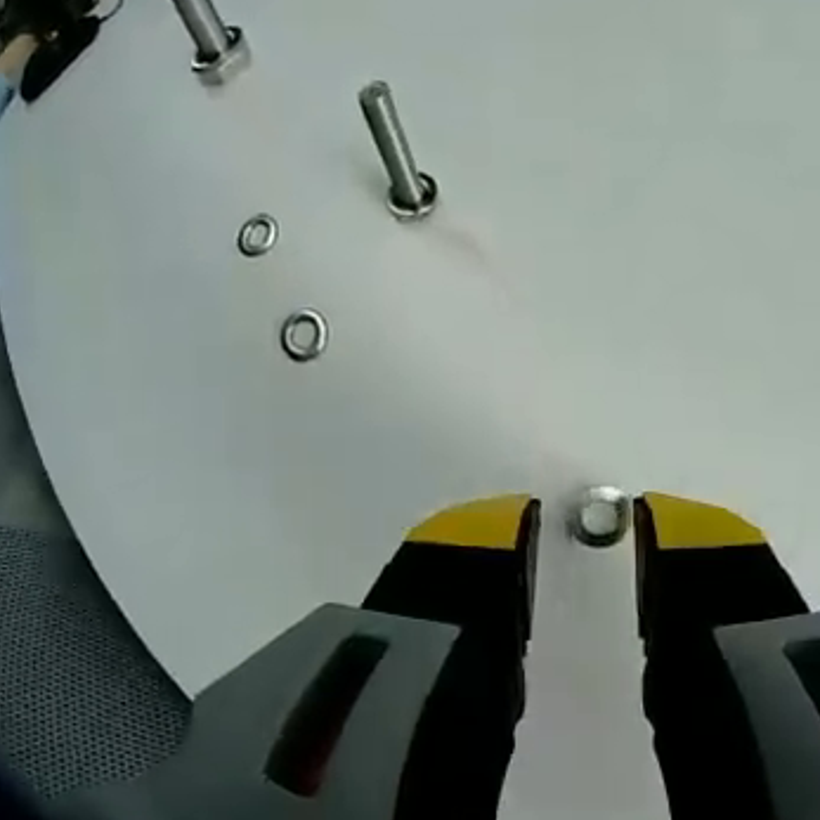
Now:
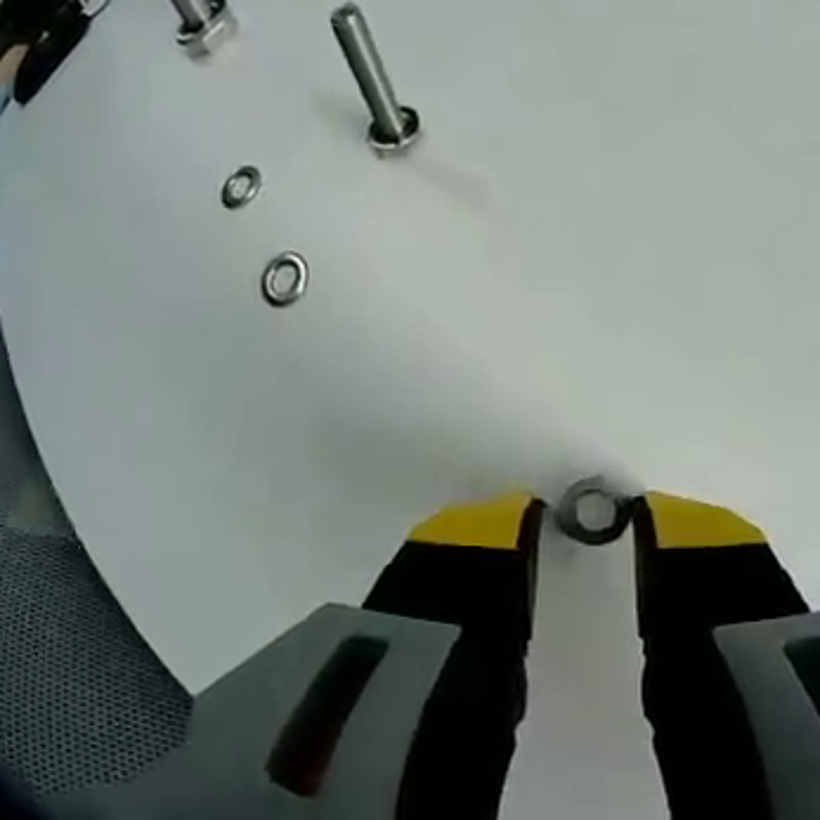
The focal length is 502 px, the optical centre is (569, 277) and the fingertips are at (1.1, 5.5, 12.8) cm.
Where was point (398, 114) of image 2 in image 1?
[417, 182]
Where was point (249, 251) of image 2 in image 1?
[266, 301]
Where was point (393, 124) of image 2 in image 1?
[412, 192]
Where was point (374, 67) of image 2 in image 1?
[397, 140]
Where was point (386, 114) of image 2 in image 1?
[406, 183]
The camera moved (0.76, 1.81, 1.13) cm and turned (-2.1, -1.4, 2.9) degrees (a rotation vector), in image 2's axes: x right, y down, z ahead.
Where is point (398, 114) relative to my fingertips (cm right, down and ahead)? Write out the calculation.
Match in image 1: (417, 182)
Lens distortion: too large to triangulate
Estimated depth ~ 15.8 cm
Right of the camera ~ -5.9 cm
Down from the camera ~ -5.6 cm
From the fingertips = (right, down, depth) - fingertips = (-5.9, -5.6, 15.8) - (1.1, 5.5, 12.8) = (-7.0, -11.1, 3.0) cm
Would the fingertips close on that exact spot? no
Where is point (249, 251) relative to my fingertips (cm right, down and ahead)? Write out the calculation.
Match in image 1: (266, 301)
Lens distortion: too large to triangulate
Estimated depth ~ 15.4 cm
Right of the camera ~ -11.6 cm
Down from the camera ~ -0.9 cm
From the fingertips = (right, down, depth) - fingertips = (-11.6, -0.9, 15.4) - (1.1, 5.5, 12.8) = (-12.7, -6.4, 2.6) cm
Would the fingertips close on that exact spot? no
